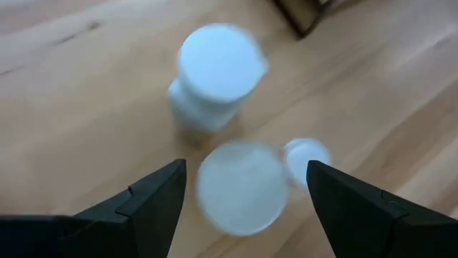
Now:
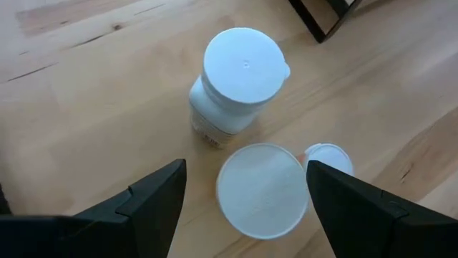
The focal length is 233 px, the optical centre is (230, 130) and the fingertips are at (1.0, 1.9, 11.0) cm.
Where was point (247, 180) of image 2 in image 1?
[226, 177]
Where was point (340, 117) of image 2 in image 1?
[320, 113]
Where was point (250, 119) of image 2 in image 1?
[227, 116]
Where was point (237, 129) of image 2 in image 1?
[216, 127]
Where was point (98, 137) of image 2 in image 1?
[80, 139]
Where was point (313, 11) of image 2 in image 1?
[292, 8]
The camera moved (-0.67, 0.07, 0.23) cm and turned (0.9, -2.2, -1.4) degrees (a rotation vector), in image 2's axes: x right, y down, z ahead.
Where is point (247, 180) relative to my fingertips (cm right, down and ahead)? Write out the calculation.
Same point in image 1: (226, 177)
Lens distortion: small, but the shift is too small to rely on once the turn is undone
Depth ≈ 11.9 cm
Right of the camera = (x − centre x) × depth / focal length = (247 − 230) × 11.9 / 233 = 0.9 cm
Down from the camera = (y − centre y) × depth / focal length = (180 − 130) × 11.9 / 233 = 2.6 cm
From the fingertips = (right, down, depth) − fingertips = (0.9, 2.6, 11.9) − (1.0, 1.9, 11.0) = (-0.1, 0.7, 0.9) cm
Is that point where the fingertips would close? maybe
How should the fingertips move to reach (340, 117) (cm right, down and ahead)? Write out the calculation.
Same point in image 1: (320, 113)
Lens distortion: small
Without the rotation = (320, 113) rotated by (-0.9, 2.2, 1.4) degrees = (331, 119)
Shift in x = 331 − 340 = -9 px, too small to triangulate
Depth ≈ 20.1 cm
Right of the camera = (x − centre x) × depth / focal length = (340 − 230) × 20.1 / 233 = 9.5 cm
Down from the camera = (y − centre y) × depth / focal length = (117 − 130) × 20.1 / 233 = -1.1 cm
From the fingertips = (right, down, depth) − fingertips = (9.5, -1.1, 20.1) − (1.0, 1.9, 11.0) = (8.5, -3.0, 9.1) cm
Is that point where the fingertips would close? no
